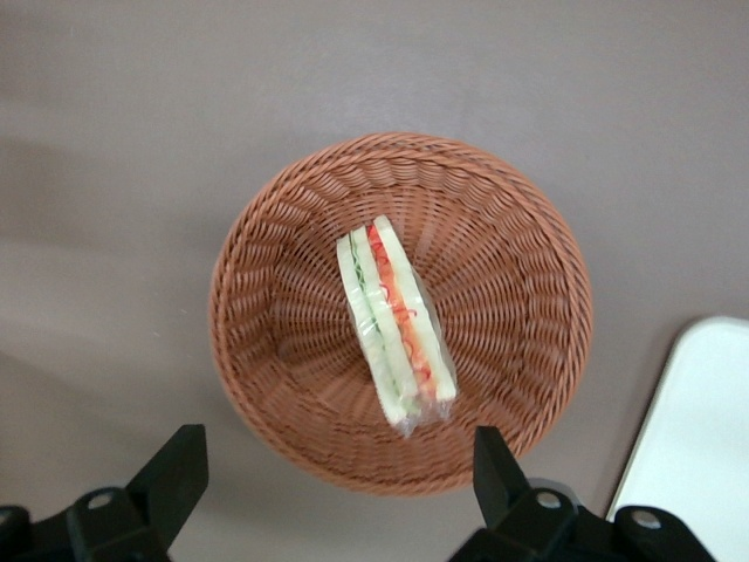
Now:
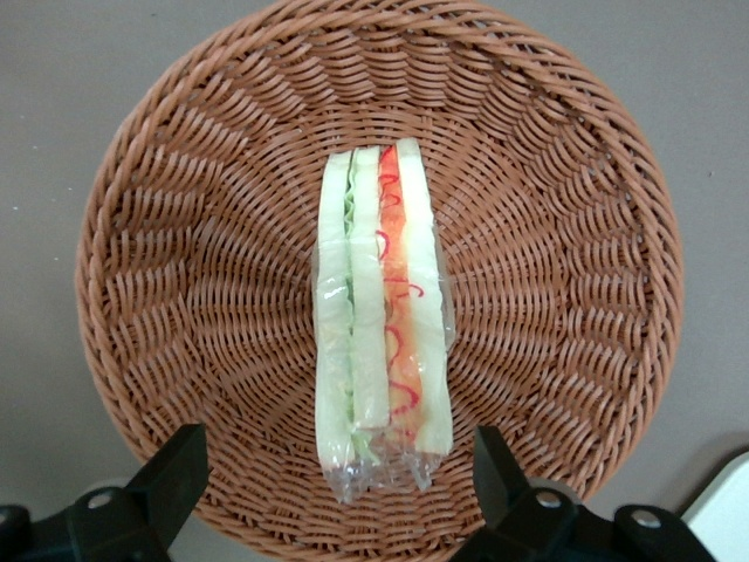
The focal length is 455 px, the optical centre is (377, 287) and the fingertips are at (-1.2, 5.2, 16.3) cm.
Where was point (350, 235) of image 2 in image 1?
[366, 292]
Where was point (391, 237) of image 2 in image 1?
[389, 286]
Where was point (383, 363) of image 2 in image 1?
[406, 361]
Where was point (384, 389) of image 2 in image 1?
[411, 375]
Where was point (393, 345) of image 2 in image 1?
[409, 349]
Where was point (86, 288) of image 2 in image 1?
[217, 341]
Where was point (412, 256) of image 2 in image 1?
[404, 293]
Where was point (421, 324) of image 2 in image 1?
[420, 332]
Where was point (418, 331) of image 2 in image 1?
[419, 337]
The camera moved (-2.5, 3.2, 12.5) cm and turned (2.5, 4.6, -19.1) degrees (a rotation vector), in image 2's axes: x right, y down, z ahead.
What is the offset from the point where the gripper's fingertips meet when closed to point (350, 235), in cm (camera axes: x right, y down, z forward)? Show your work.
In image 1: (366, 292)
Lens distortion: small
Without the rotation = (366, 292) rotated by (-2.5, -4.6, 19.1) degrees = (326, 302)
Shift in y = 302 - 235 = 67 px
Pixels from centre = 302 - 287 = 15 px
Depth = (focal length × move down - pixels from centre × move ahead) / shift = (455 × 3.2 - 15 × 12.5) / 67 = (1456 - 187.5) / 67 = 1268.5 / 67 = 18.9 cm
Right of the camera = (x - centre x) × depth / focal length = (350 - 377) × 18.9 / 455 = -1.1 cm
Down from the camera = (y - centre y) × depth / focal length = (235 - 287) × 18.9 / 455 = -2.2 cm
From the fingertips = (right, down, depth) - fingertips = (-1.1, -2.2, 18.9) - (-1.2, 5.2, 16.3) = (0.1, -7.4, 2.6) cm
Would the fingertips close on that exact spot? no
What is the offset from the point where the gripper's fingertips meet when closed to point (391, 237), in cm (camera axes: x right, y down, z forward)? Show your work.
In image 1: (389, 286)
Lens distortion: small
Without the rotation = (389, 286) rotated by (-2.5, -4.6, 19.1) degrees = (349, 303)
Shift in y = 303 - 237 = 66 px
Pixels from centre = 303 - 287 = 16 px
Depth = (focal length × move down - pixels from centre × move ahead) / shift = (455 × 3.2 - 16 × 12.5) / 66 = (1456 - 200) / 66 = 1256 / 66 = 19.0 cm
Right of the camera = (x - centre x) × depth / focal length = (391 - 377) × 19.0 / 455 = 0.6 cm
Down from the camera = (y - centre y) × depth / focal length = (237 - 287) × 19.0 / 455 = -2.1 cm
From the fingertips = (right, down, depth) - fingertips = (0.6, -2.1, 19.0) - (-1.2, 5.2, 16.3) = (1.8, -7.3, 2.7) cm
Would the fingertips close on that exact spot? no
